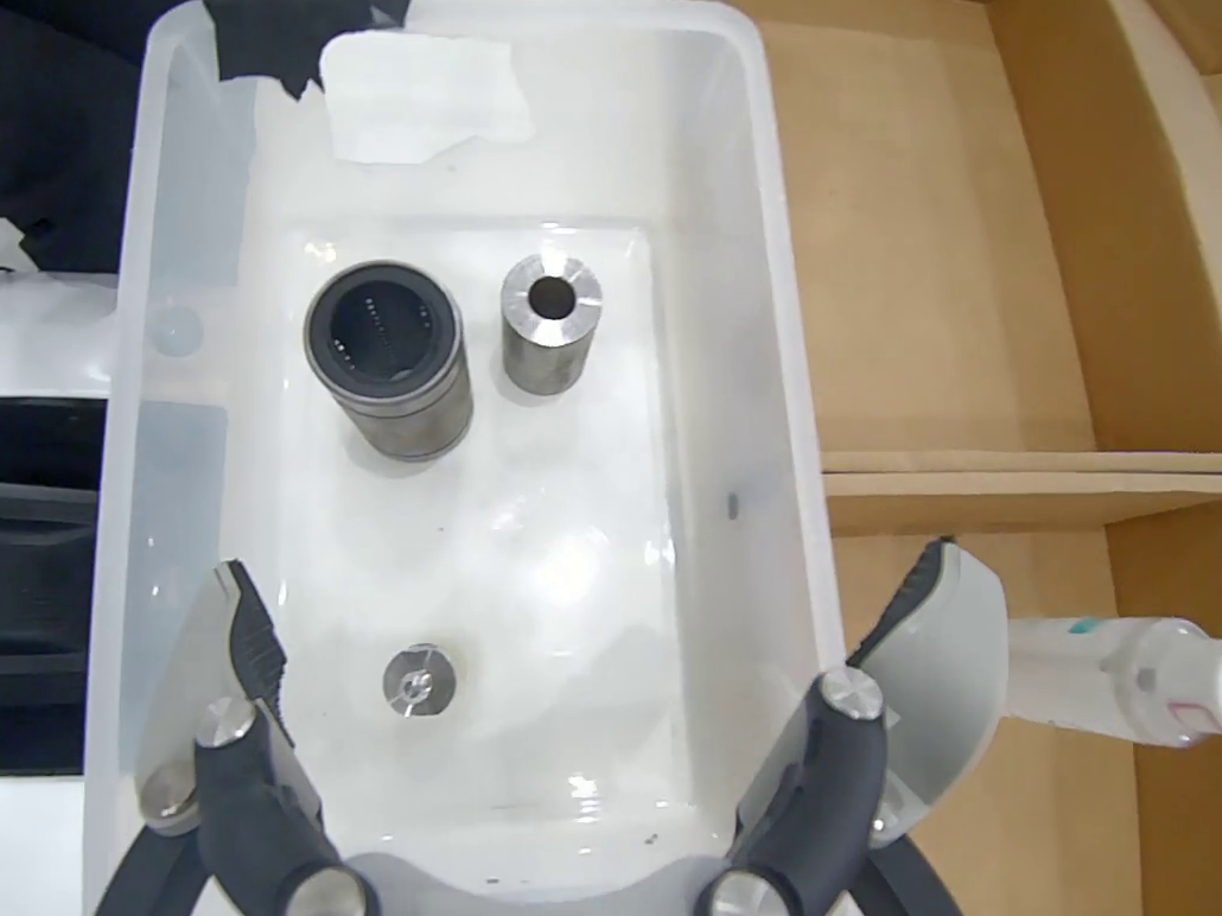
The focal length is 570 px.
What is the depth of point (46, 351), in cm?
46.7
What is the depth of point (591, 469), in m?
0.25
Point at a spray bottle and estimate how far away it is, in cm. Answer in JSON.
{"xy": [1131, 676], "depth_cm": 15.6}
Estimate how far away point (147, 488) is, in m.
0.15
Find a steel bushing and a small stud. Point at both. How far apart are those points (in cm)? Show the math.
Steel bushing: pixel (547, 331), depth ≈ 20.7 cm
Small stud: pixel (422, 682), depth ≈ 19.8 cm
Difference across the image ≈ 13.3 cm
Depth difference = 20.7 - 19.8 = 0.9 cm
Distance = √(difference across the image² + depth difference²) = √(13.3² + 0.9²) = 13.3 cm
